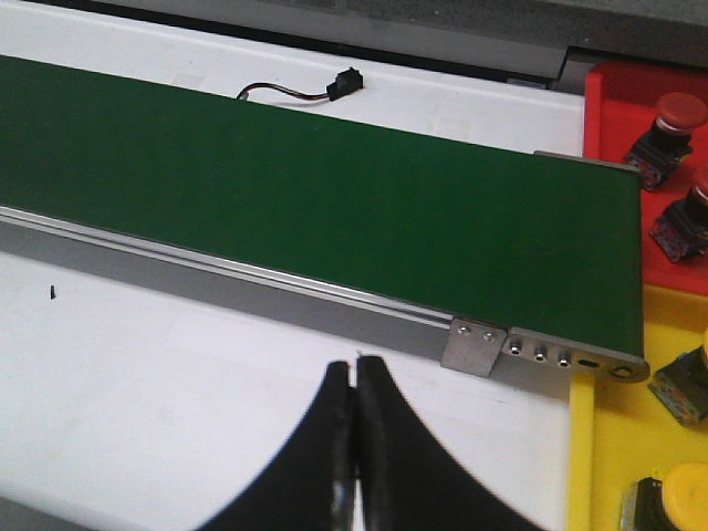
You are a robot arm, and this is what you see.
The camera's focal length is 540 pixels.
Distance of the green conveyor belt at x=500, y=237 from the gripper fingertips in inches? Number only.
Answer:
10.6
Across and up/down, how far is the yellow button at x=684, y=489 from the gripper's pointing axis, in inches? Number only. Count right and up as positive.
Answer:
6.2, -5.1
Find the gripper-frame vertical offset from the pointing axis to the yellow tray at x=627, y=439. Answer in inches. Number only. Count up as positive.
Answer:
-6.6
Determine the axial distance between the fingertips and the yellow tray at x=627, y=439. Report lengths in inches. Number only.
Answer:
7.6
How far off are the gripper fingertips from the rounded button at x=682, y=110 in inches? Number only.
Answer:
16.5
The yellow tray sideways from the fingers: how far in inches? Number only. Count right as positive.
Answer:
6.9
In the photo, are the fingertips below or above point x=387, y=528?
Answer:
above
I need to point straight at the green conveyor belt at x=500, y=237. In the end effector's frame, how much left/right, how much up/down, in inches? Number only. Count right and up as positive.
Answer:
3.8, -1.9
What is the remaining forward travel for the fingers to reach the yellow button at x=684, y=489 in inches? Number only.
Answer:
4.4
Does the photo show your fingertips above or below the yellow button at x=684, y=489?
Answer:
above
